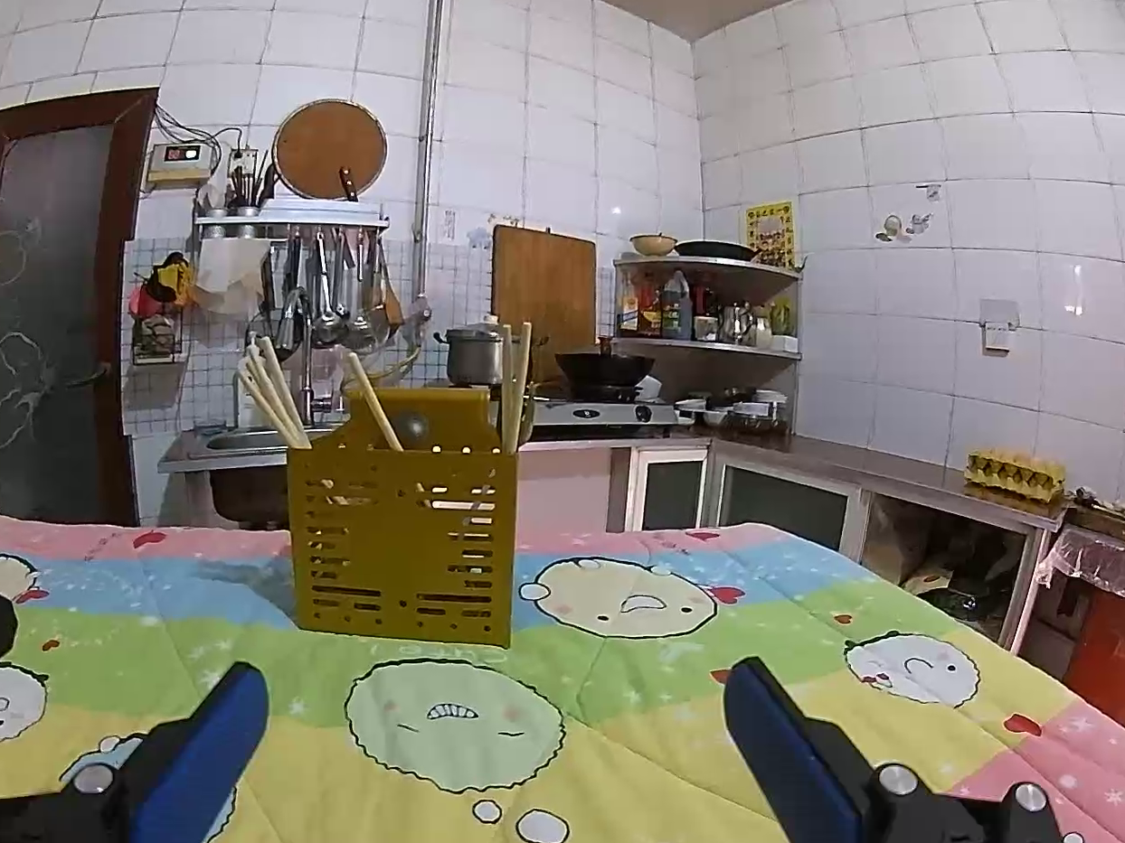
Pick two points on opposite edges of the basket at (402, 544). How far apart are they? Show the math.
Physical span: about 15.1 cm
Edges: (291, 512), (515, 518)
Span in the image = sqrt((515 - 291)^2 + (518 - 512)^2) = 224 px
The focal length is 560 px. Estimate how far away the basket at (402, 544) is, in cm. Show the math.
Depth = focal length * physical span / span in the image = 560 * 15.1 / 224 = 37.8 cm
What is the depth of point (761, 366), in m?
2.069
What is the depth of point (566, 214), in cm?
193.2
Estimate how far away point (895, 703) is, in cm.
24.9
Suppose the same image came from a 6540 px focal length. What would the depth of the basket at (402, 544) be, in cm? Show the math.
Depth = focal length * physical span / span in the image = 6540 * 15.1 / 224 = 440.9 cm
